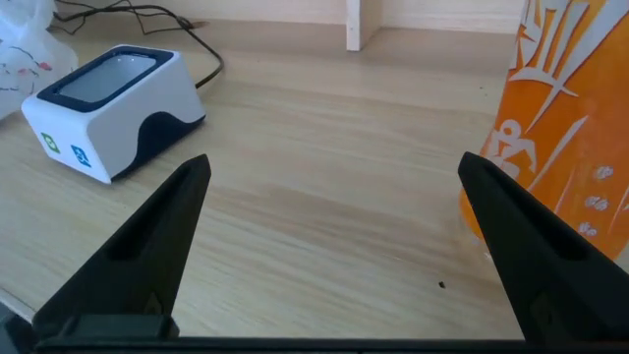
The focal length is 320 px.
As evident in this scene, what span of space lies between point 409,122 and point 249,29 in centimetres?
37.9

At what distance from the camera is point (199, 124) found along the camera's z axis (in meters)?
0.316

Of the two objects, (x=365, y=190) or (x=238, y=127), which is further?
(x=238, y=127)

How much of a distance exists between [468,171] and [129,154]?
248mm

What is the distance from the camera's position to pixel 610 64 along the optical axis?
9.3 cm

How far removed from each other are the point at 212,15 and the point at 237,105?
0.378 meters

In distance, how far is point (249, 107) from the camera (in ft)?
1.104

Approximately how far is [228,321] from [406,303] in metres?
0.091

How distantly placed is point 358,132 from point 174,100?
0.163m

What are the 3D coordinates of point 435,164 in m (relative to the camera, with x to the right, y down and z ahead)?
(0.093, -0.010, 0.241)

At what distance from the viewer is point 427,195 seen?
218 millimetres

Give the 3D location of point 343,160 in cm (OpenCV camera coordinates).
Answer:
(2.4, -1.3, 25.5)

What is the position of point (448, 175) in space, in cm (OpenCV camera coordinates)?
(9.8, -0.1, 23.1)

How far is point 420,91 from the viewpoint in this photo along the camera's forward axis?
0.328m

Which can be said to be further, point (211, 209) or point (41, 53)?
point (41, 53)

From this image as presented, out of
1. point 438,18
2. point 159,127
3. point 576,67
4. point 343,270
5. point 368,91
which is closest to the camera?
point 576,67

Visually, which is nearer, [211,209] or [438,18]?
[211,209]

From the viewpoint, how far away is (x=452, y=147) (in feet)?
0.837

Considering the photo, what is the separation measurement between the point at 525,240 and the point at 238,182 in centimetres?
19.9

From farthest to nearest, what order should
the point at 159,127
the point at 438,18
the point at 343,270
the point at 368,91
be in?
the point at 438,18 → the point at 368,91 → the point at 159,127 → the point at 343,270

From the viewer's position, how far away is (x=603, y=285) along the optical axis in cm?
6.7

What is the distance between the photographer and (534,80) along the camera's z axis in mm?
116

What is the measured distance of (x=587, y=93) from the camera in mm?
101
